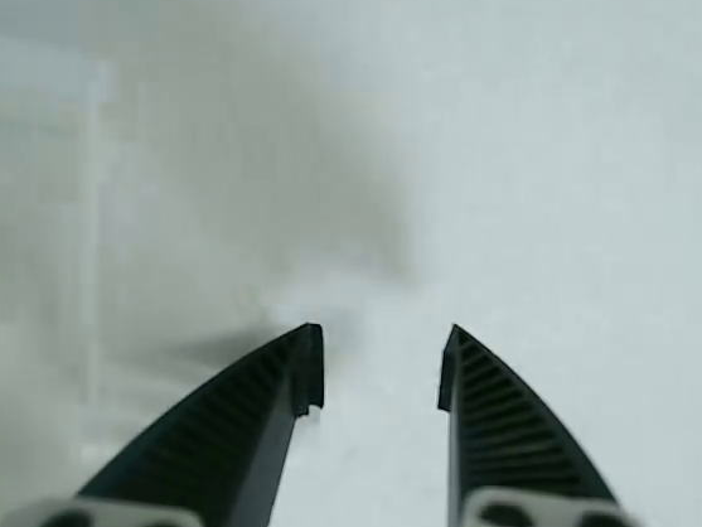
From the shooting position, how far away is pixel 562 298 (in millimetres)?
151

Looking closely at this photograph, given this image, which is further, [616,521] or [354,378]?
[354,378]

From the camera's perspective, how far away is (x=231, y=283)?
5.40 inches

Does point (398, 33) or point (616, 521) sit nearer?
point (616, 521)

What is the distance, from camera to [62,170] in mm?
127

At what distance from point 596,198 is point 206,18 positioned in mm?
104

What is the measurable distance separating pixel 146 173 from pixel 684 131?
0.134 meters

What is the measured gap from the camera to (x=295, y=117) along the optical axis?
132 mm

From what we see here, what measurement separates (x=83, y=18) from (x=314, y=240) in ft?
0.231

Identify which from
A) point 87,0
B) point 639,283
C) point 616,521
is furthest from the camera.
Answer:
point 639,283

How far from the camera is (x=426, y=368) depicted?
14.9 cm

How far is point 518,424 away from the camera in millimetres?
97

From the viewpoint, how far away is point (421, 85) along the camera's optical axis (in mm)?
136

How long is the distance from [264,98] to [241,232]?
3.1 cm

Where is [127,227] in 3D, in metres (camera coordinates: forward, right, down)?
(0.131, -0.052, -0.008)

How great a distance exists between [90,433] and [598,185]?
0.140m

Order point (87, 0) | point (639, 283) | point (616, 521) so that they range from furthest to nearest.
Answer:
point (639, 283), point (87, 0), point (616, 521)

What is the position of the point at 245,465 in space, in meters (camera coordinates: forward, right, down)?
(0.088, -0.016, 0.031)

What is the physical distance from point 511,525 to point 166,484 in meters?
0.048

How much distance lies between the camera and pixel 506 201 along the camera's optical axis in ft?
0.473

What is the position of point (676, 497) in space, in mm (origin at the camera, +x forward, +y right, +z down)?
(167, 93, 67)

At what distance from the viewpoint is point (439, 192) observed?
14.1 cm
